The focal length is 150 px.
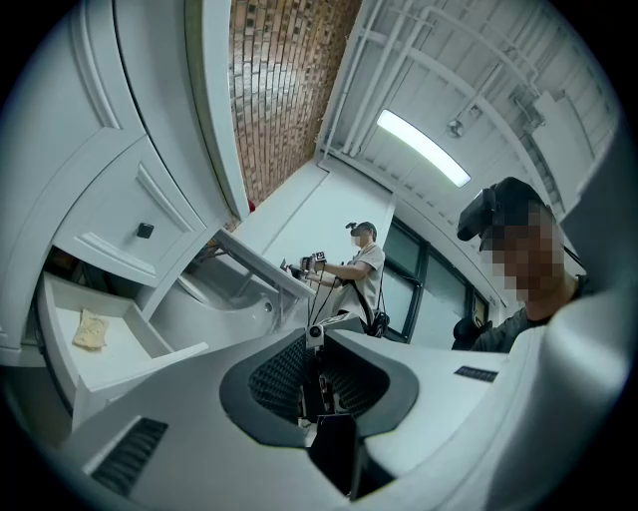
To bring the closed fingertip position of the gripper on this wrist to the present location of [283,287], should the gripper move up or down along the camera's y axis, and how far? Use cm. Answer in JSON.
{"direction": "down", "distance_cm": 15.0}

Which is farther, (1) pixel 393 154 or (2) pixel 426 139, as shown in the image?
(1) pixel 393 154

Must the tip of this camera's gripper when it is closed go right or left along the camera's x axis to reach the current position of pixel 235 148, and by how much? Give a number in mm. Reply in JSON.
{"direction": "left", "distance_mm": 187}

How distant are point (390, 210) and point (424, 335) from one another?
1976 millimetres

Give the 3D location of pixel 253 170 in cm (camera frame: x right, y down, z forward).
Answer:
(-52.3, -67.0, 107.7)

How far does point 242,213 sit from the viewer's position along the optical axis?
444 mm

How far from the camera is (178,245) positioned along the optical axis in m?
0.30

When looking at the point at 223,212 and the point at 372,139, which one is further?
the point at 372,139

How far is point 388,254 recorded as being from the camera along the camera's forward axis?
218.3cm

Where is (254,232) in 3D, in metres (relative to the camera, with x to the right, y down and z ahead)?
(-0.606, -0.197, 1.365)

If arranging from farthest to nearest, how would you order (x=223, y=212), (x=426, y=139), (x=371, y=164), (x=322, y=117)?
(x=371, y=164)
(x=322, y=117)
(x=426, y=139)
(x=223, y=212)

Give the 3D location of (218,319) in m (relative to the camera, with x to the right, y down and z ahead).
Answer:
(-0.468, 0.317, 0.599)

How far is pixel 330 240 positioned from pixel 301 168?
106.1 centimetres

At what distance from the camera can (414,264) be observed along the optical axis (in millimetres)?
2258

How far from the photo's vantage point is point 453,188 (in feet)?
5.11

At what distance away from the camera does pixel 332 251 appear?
1.48 meters

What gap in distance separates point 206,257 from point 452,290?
147.75 inches

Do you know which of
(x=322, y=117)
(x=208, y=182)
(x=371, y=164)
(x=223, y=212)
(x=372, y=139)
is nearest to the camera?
(x=208, y=182)

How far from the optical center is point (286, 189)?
5.329ft

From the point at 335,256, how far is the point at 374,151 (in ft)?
5.36

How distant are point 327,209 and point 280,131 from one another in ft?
2.97

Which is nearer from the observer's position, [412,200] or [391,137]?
[391,137]

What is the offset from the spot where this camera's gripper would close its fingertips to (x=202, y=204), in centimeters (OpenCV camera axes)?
(-29.6, -17.5, 20.3)

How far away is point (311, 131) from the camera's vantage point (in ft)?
4.66

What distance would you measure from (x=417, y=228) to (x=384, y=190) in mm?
983

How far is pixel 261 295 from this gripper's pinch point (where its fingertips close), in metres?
0.85

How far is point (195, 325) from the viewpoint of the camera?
0.53 meters
